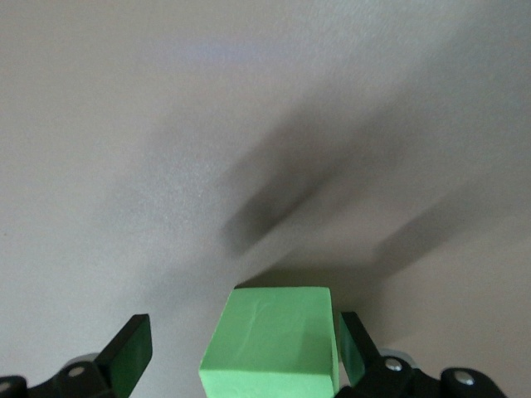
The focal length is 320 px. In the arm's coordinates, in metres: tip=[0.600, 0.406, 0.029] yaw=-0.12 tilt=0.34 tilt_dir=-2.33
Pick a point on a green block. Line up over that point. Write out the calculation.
Green block: at (274, 339)
Going straight down, the gripper lands at: (259, 280)
Gap right in the picture ≈ 0.015 m
Gap up in the picture ≈ -0.003 m
Picture right, in the arm's axes = (cos(yaw), sin(yaw)) = (cos(-0.12), sin(-0.12)) = (0.993, -0.120)
Picture up, in the arm's axes = (-sin(yaw), cos(yaw)) = (0.120, 0.993)
Move = gap right · picture right + gap up · picture up = 0.015 · (0.993, -0.120) + (-0.003) · (0.120, 0.993) = (0.015, -0.005) m
New position = tip + move = (0.600, 0.406) + (0.015, -0.005) = (0.615, 0.401) m
Distance to move = √(0.015² + (-0.005)²) = 0.016 m
Lined up before the move (within 0.02 m)? 0.016 < 0.02, so yes
